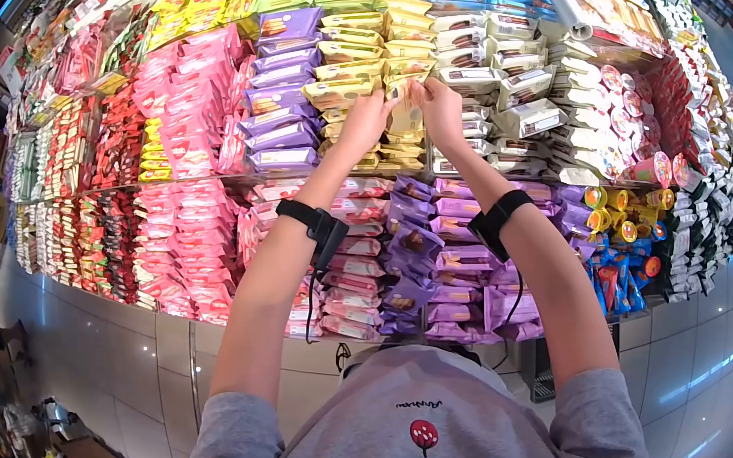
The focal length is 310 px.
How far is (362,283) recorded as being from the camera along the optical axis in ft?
1.80

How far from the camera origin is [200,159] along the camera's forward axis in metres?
0.47

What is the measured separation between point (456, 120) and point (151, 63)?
0.62 m

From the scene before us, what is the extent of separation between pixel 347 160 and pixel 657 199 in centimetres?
64.3

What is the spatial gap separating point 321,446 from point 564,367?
0.676 feet

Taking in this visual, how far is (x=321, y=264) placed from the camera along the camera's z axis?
1.273 ft

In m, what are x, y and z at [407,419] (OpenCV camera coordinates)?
(0.030, 0.152, 0.207)

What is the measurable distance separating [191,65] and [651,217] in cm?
101.9

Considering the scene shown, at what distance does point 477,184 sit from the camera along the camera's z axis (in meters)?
0.33

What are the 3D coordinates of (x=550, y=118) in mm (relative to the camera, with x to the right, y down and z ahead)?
(299, -180, 408)

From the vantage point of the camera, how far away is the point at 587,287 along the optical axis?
0.22 m

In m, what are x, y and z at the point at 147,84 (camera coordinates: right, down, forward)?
(-0.464, -0.294, 0.459)

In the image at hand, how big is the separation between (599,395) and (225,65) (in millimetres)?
691

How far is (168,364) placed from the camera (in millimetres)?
1593

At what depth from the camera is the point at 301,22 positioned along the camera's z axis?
404mm

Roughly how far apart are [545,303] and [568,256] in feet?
0.17

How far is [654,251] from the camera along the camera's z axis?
0.47m

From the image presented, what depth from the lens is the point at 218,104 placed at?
47.5 centimetres
